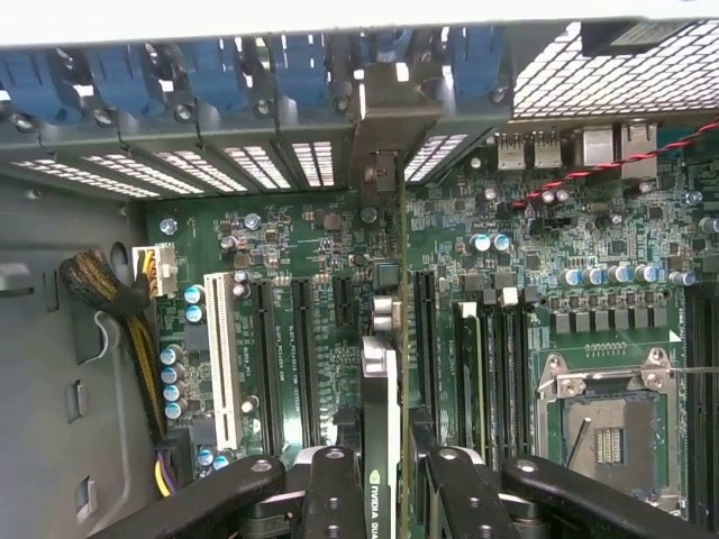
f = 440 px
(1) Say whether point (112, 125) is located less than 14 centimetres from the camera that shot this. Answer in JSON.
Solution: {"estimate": true}
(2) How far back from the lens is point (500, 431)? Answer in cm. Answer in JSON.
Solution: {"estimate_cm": 23.1}
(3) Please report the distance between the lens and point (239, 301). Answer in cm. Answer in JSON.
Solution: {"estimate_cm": 22.2}
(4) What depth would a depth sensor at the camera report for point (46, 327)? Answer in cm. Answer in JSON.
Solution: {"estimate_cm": 15.2}
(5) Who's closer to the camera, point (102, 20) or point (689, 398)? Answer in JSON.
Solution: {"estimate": "point (102, 20)"}
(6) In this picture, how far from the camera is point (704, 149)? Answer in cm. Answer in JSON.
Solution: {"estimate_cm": 22.7}
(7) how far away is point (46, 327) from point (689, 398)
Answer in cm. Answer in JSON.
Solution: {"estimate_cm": 30.2}
